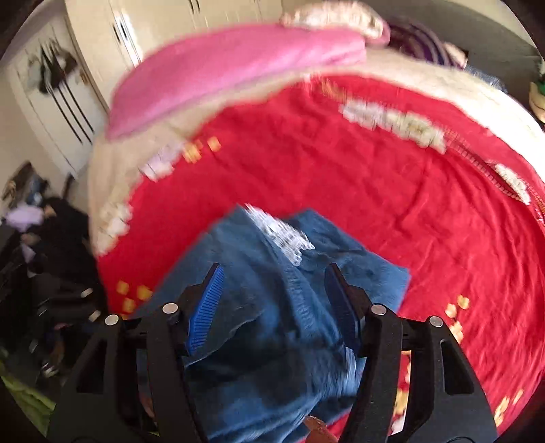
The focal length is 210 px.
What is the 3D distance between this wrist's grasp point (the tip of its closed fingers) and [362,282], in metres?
0.07

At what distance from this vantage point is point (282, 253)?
158 millimetres

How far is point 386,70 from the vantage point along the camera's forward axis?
552 millimetres

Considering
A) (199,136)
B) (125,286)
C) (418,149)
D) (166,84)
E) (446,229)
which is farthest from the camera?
(166,84)

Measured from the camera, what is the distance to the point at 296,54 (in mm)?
530

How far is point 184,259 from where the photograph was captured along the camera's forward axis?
0.594ft

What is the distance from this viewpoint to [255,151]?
11.54 inches

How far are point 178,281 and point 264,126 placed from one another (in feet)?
0.85

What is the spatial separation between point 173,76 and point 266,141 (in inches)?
18.88

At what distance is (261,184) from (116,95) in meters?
0.80

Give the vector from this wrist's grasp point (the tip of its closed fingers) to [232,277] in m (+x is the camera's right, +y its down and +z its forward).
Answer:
(-0.031, 0.008, 0.023)

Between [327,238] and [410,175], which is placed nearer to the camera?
[327,238]

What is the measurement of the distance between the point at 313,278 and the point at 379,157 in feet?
0.63

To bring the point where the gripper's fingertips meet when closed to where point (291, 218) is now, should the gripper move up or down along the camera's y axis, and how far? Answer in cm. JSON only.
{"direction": "up", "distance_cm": 3.6}

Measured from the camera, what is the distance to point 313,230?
0.19 metres

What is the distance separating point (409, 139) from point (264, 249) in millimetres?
280

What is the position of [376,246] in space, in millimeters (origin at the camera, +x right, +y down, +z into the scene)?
(99, 27, 181)

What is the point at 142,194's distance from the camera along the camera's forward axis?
0.952 feet

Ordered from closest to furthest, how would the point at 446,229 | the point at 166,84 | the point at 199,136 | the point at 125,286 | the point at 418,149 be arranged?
the point at 446,229, the point at 125,286, the point at 418,149, the point at 199,136, the point at 166,84

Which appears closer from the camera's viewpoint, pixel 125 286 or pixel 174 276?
pixel 174 276

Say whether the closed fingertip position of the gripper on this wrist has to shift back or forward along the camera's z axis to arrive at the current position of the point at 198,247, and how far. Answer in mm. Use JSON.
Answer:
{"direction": "forward", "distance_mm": 51}

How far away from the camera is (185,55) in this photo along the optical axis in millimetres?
495

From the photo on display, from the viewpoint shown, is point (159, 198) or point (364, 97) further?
point (364, 97)

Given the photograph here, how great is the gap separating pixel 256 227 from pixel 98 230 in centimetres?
31.3

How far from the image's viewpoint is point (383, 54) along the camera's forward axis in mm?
749

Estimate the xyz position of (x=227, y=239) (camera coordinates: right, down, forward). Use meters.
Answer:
(-0.038, 0.018, 0.175)

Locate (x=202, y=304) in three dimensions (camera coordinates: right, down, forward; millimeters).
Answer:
(-31, 38, 84)
